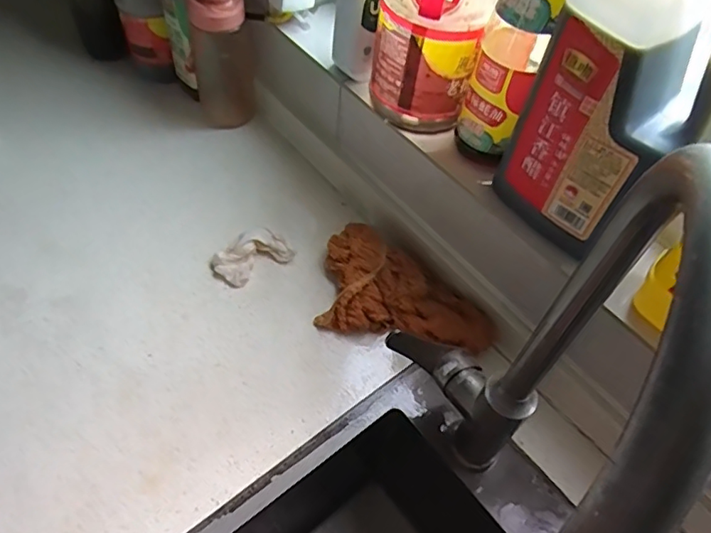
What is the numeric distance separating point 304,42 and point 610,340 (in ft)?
1.615

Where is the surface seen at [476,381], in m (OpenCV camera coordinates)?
(0.103, 0.099, 0.464)

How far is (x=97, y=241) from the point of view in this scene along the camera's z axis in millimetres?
639

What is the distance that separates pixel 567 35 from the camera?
15.39 inches

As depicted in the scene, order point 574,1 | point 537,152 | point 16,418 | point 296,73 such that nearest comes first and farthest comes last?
point 574,1, point 537,152, point 16,418, point 296,73

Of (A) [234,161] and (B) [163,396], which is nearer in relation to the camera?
(B) [163,396]

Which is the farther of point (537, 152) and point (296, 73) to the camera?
point (296, 73)

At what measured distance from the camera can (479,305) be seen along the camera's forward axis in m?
0.577

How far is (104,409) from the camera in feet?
1.707

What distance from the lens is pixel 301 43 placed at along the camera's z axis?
0.674 m

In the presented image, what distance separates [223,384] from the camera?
1.781 ft

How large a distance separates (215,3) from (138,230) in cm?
27.9

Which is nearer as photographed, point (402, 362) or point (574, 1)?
point (574, 1)

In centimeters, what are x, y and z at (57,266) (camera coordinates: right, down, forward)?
(-33.8, 0.0, 61.4)

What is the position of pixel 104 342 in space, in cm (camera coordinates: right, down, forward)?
(-26.2, 8.0, 56.3)

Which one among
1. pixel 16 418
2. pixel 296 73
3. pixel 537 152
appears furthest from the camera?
pixel 296 73

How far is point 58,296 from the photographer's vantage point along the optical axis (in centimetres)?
59.1

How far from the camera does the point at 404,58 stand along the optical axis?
20.06 inches

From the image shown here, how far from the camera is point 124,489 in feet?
1.586

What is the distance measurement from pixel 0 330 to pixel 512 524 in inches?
21.60

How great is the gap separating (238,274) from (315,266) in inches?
3.56

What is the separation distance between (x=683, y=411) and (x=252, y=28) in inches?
25.88

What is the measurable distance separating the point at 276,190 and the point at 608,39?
496 millimetres
